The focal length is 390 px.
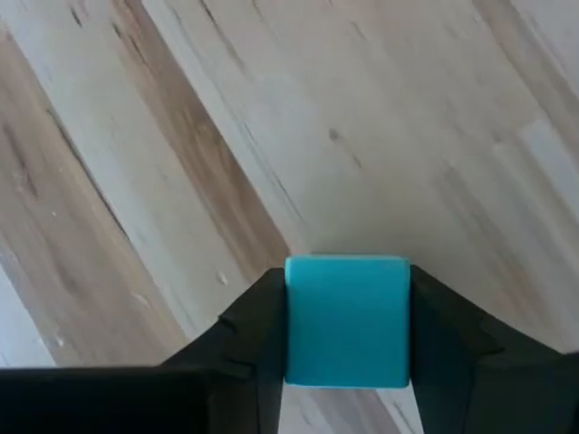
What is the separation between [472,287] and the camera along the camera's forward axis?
117 millimetres

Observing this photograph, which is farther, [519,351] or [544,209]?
[544,209]

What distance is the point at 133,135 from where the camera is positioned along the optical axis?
0.131m

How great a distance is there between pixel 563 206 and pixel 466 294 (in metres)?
0.040

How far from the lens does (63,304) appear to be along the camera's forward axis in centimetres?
13.3

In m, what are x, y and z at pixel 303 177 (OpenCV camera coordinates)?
(0.004, -0.012, 0.124)

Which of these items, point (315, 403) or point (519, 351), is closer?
point (519, 351)

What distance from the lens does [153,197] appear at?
0.130 m

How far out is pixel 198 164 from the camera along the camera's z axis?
5.03 inches

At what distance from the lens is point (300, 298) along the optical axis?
92 millimetres

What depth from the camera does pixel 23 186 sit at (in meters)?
0.135

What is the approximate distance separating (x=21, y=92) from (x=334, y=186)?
0.111 meters

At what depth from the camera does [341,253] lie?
122 mm

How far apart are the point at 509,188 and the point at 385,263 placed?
54 mm

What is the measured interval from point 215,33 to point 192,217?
0.198ft

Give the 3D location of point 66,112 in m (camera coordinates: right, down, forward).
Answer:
(-0.075, -0.035, 0.134)

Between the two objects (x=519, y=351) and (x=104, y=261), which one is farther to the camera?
(x=104, y=261)

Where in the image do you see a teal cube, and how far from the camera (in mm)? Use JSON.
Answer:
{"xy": [348, 320], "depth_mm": 91}
